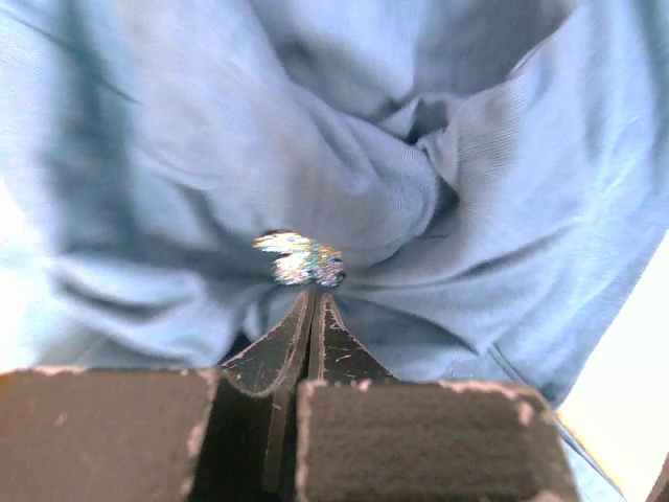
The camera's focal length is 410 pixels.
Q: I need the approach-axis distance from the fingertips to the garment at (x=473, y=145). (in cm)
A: Approximately 2 cm
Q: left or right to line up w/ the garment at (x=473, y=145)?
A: Right
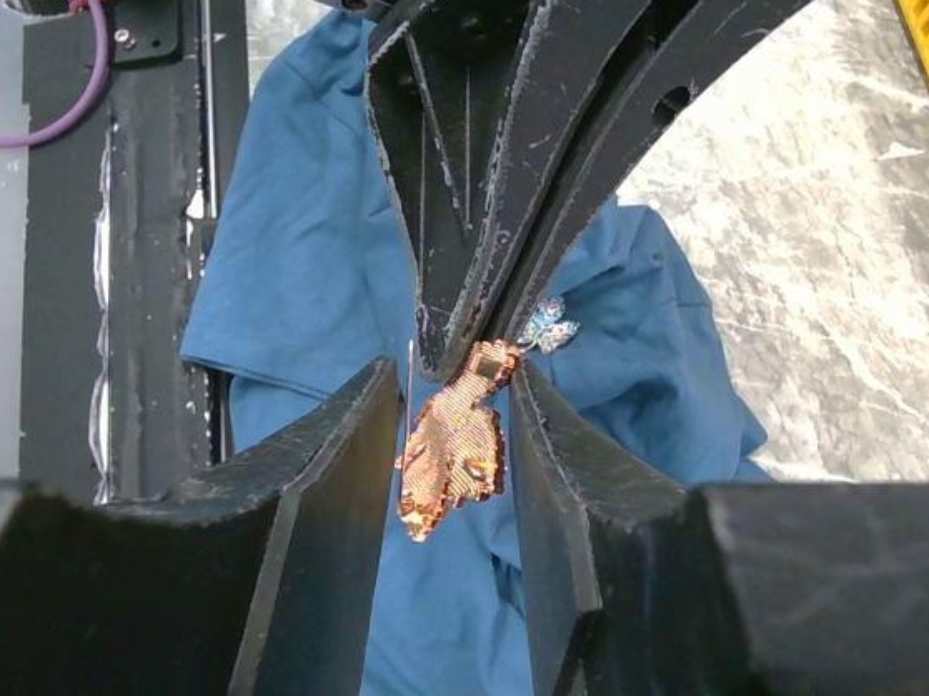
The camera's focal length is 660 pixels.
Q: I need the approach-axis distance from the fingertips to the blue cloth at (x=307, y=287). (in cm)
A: Approximately 17 cm
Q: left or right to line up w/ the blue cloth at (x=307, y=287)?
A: Left
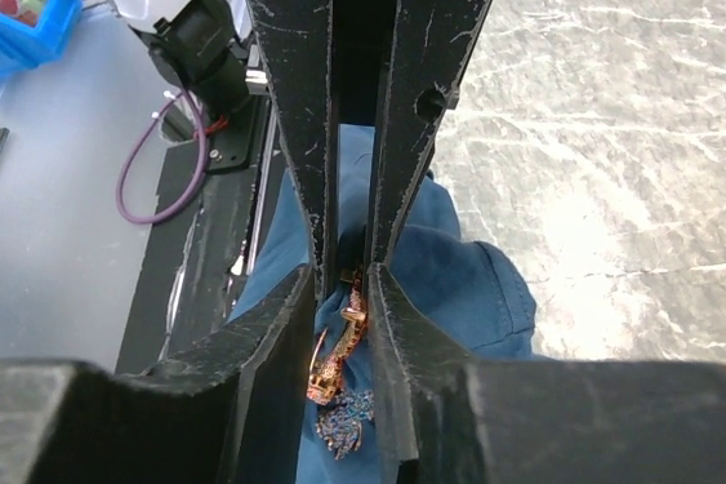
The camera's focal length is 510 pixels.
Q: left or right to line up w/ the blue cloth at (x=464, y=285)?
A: Right
